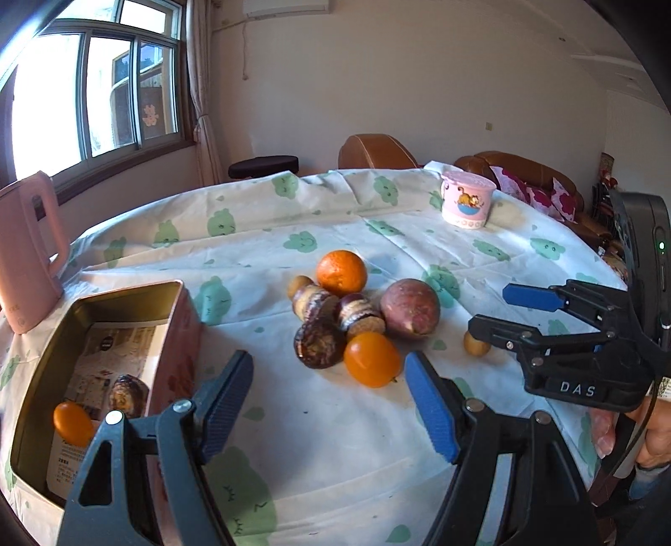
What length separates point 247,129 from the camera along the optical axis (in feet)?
6.630

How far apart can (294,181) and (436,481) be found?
0.426m

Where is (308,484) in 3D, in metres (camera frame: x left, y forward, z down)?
(0.011, 0.111, 0.109)

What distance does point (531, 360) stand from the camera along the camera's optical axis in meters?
0.099

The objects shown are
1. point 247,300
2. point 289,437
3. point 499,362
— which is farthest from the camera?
point 247,300

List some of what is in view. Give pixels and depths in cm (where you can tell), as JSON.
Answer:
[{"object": "dark fruit", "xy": [126, 393]}, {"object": "reddish round fruit", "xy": [410, 309], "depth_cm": 17.5}, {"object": "open pink tin", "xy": [185, 319], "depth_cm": 17.4}, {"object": "small orange fruit", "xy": [371, 357], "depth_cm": 15.4}, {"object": "pink kettle", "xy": [29, 252]}]

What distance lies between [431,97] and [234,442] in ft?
9.127

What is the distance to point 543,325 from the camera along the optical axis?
200mm

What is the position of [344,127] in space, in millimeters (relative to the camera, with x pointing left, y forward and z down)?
(-153, 2066, -1491)

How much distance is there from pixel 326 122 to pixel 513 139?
84.25 inches

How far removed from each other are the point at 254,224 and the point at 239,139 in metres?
2.296

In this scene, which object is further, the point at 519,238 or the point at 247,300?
the point at 519,238

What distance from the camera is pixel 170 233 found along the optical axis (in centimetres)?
33.2

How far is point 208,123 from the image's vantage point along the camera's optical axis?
5.653ft

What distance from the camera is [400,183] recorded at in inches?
17.14

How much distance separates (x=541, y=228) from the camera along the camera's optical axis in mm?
323

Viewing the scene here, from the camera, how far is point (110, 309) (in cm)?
18.7

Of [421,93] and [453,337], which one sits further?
[421,93]
